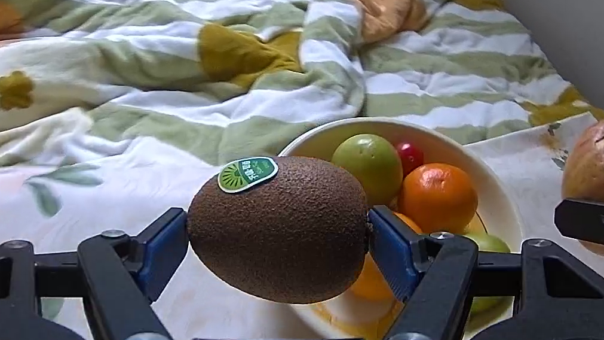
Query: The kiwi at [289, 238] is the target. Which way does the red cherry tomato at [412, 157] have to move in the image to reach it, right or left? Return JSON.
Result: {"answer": "left"}
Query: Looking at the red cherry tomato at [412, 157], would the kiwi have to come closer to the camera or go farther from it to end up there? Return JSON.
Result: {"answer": "farther"}
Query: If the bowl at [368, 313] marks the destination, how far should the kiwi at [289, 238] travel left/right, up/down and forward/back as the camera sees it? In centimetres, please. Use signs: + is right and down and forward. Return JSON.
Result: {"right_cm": 5.3, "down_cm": 9.0, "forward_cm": 13.7}
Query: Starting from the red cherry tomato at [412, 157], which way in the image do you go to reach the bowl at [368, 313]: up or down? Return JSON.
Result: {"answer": "down"}
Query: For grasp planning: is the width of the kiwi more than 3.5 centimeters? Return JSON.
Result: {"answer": true}
